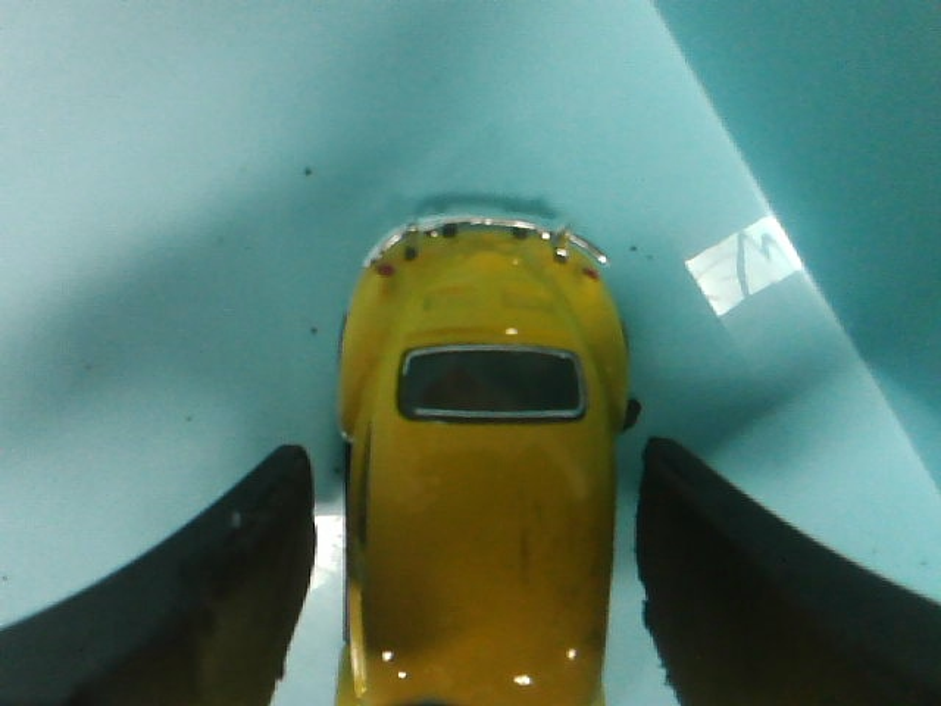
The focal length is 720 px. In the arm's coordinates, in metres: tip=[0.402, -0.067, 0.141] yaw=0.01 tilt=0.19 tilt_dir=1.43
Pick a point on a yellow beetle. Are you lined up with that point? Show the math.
Yellow beetle: at (482, 469)
Where the gripper would land: (469, 529)
Offset right in the picture ≈ 0.000 m
Offset up in the picture ≈ 0.017 m
Picture right, in the arm's axes = (cos(yaw), sin(yaw)) = (cos(0.01), sin(0.01)) = (1.000, 0.010)
Picture up, in the arm's axes = (-sin(yaw), cos(yaw)) = (-0.010, 1.000)
Move = offset right · picture right + offset up · picture up = 0.000 · (1.000, 0.010) + 0.017 · (-0.010, 1.000) = (0.000, 0.017) m
Goal = tip + move = (0.402, -0.067) + (0.000, 0.017) = (0.402, -0.050) m
Distance to move = √(0.000² + 0.017²) = 0.017 m
Lined up (within 0.02 m)? 0.017 < 0.02, so yes
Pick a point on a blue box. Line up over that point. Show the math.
Blue box: at (177, 163)
Where the gripper would land: (469, 529)
Offset right in the picture ≈ -0.049 m
Offset up in the picture ≈ 0.055 m
Picture right, in the arm's axes = (cos(yaw), sin(yaw)) = (cos(0.01), sin(0.01)) = (1.000, 0.010)
Picture up, in the arm's axes = (-sin(yaw), cos(yaw)) = (-0.010, 1.000)
Move = offset right · picture right + offset up · picture up = -0.049 · (1.000, 0.010) + 0.055 · (-0.010, 1.000) = (-0.050, 0.055) m
Goal = tip + move = (0.402, -0.067) + (-0.050, 0.055) = (0.352, -0.012) m
Distance to move = √((-0.050)² + 0.055²) = 0.074 m
Lined up before the move (within 0.02 m)? 0.074 ≥ 0.02, so no
